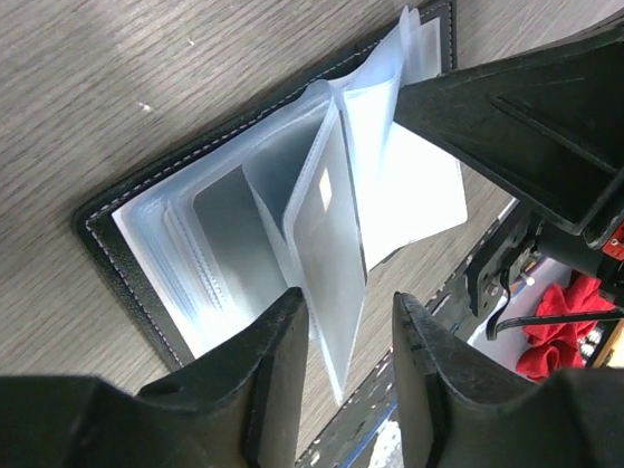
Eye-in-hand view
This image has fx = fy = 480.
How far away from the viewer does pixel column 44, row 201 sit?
0.114 meters

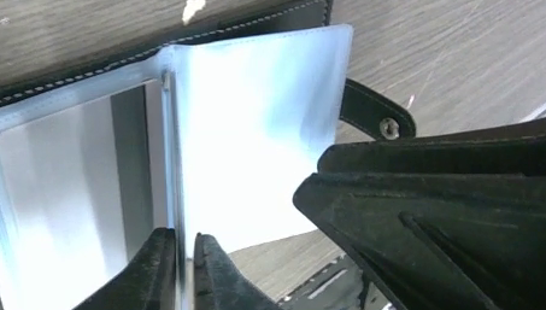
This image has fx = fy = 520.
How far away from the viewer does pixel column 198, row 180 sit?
0.187 meters

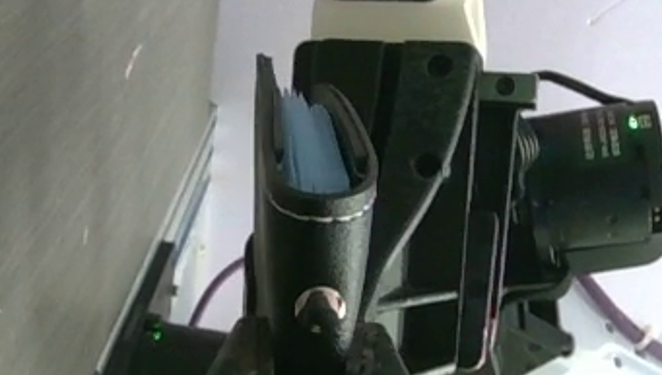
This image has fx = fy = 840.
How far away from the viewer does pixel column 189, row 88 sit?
0.595 meters

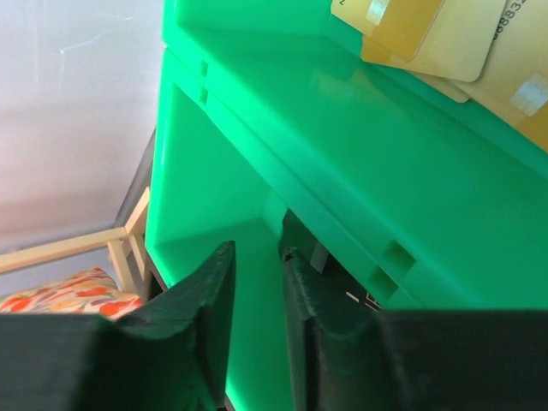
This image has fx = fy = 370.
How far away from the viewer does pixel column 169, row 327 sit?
0.070 meters

